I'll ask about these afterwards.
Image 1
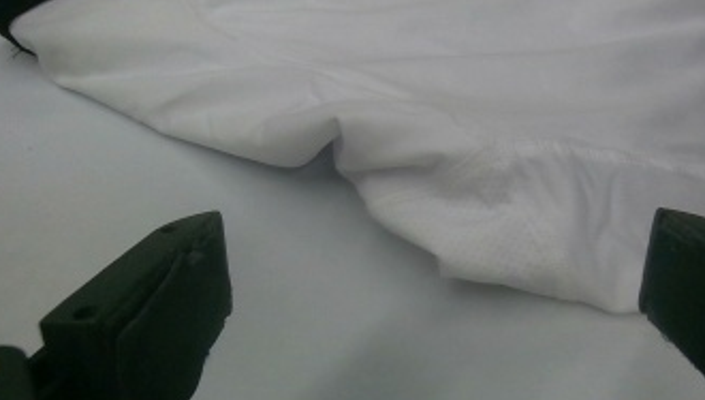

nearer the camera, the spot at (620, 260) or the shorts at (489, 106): the spot at (620, 260)
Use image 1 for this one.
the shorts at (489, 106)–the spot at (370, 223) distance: 9 centimeters
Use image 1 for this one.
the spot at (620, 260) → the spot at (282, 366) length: 12 centimeters
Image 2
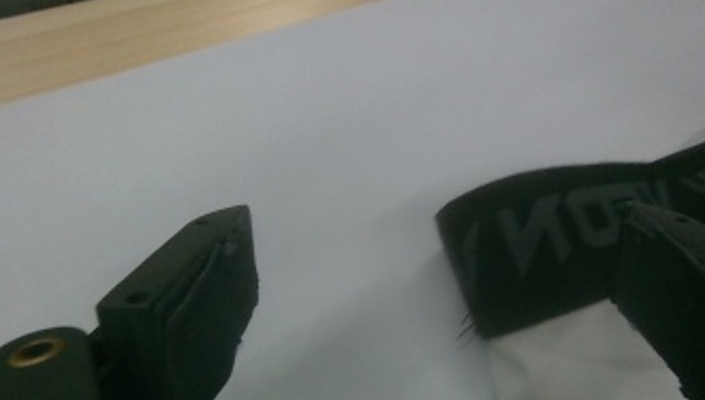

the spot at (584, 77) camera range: 20 centimeters
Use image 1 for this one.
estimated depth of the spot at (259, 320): 15 centimeters
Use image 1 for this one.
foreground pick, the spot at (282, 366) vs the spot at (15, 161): the spot at (282, 366)
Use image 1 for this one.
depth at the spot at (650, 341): 14 centimeters
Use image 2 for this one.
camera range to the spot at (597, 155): 17 centimeters
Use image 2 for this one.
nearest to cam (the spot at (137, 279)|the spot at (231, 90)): the spot at (137, 279)
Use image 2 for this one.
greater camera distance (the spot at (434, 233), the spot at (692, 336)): the spot at (434, 233)
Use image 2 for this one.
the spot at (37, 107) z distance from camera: 19 centimeters
